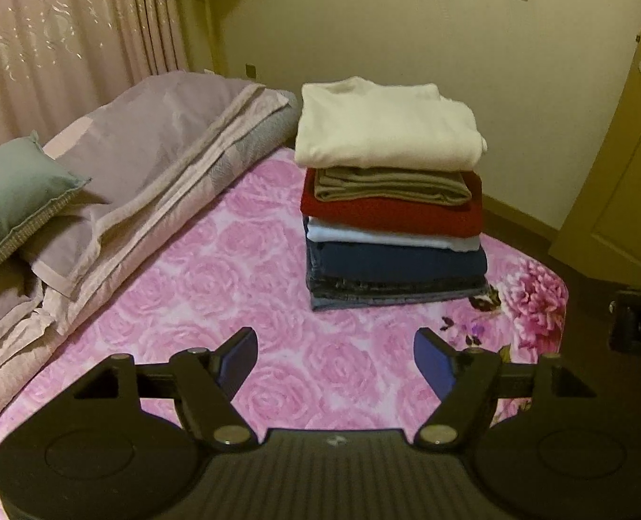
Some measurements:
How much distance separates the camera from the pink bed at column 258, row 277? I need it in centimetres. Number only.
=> 69.5
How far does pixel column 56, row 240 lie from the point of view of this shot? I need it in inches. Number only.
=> 22.0
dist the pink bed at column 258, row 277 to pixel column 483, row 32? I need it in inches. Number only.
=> 50.1
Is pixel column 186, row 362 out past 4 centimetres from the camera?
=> yep
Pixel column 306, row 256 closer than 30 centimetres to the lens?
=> nope
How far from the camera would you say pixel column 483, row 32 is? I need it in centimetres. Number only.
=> 107.9
